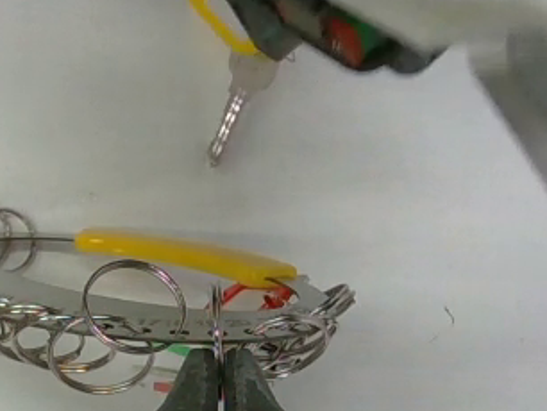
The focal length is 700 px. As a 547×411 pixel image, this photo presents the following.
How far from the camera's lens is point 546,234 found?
32.6 centimetres

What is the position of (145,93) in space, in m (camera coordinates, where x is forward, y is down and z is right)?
(0.260, -0.041, -0.047)

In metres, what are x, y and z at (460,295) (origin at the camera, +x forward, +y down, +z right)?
(0.304, 0.039, 0.080)

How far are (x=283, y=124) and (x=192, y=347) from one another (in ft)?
0.490

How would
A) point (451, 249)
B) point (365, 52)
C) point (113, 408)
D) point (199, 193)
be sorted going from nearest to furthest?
point (365, 52) → point (113, 408) → point (199, 193) → point (451, 249)

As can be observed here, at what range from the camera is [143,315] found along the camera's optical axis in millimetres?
154

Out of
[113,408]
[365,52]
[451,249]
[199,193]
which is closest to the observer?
[365,52]

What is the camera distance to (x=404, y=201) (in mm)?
298

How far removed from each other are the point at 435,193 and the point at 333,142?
0.052m

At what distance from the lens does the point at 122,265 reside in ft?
0.790

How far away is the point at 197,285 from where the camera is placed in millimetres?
255

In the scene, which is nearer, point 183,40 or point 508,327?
point 183,40

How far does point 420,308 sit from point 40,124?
0.169m

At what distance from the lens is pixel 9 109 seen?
24.0 cm

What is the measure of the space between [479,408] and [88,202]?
18.8 cm

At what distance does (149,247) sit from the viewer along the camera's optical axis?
241mm

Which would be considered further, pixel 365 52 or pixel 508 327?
pixel 508 327

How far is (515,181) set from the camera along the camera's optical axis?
32.2 centimetres

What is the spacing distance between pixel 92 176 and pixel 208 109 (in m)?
0.051

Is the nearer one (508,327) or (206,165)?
(206,165)

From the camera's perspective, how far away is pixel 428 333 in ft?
0.970

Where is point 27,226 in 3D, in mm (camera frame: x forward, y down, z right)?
(237, 7, -85)

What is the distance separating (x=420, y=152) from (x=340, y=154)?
3.8 cm
